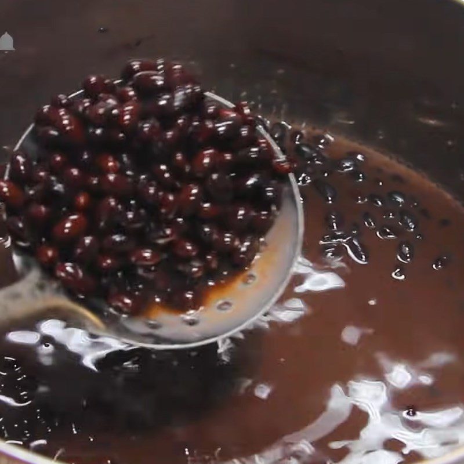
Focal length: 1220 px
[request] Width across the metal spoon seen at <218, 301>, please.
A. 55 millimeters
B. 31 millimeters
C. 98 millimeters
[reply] C. 98 millimeters
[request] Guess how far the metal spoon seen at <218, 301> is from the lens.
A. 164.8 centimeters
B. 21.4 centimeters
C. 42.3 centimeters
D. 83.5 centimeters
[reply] C. 42.3 centimeters
